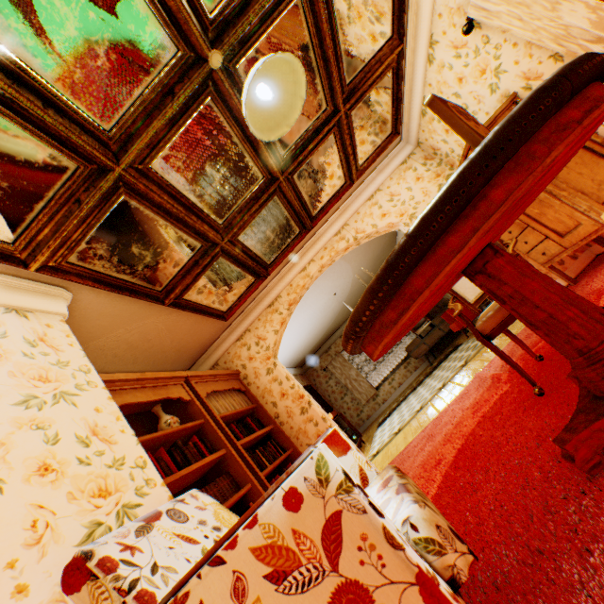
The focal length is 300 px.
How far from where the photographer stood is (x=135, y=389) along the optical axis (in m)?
2.89

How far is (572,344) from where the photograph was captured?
133 centimetres

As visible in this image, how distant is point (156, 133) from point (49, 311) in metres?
1.58

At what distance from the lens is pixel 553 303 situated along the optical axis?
1.34 metres

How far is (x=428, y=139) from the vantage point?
4602mm

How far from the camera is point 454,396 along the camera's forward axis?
4293mm

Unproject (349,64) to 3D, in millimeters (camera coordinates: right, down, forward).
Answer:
(481, -2398, 3051)

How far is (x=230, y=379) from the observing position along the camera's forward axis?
4613 mm

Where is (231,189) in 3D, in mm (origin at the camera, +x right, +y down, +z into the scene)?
(-717, -1150, 3080)

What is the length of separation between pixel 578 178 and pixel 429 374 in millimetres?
6456

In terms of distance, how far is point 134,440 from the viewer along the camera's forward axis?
200 cm

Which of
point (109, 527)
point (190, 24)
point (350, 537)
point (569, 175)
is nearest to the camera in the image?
point (350, 537)

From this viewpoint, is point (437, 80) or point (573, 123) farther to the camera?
point (437, 80)

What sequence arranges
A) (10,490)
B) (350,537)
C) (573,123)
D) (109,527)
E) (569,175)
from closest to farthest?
(350,537) → (573,123) → (10,490) → (109,527) → (569,175)

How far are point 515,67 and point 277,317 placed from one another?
4.12 meters

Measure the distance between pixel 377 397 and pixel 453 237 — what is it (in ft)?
35.6

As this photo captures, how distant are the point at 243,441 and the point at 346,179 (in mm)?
3839

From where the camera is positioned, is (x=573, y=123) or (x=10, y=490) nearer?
(x=573, y=123)

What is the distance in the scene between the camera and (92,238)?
94.7 inches

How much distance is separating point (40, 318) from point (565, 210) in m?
4.61

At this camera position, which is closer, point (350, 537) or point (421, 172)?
point (350, 537)

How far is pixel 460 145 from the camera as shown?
4.23 m

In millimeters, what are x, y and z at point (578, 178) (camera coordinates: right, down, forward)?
(2606, -1159, 2842)
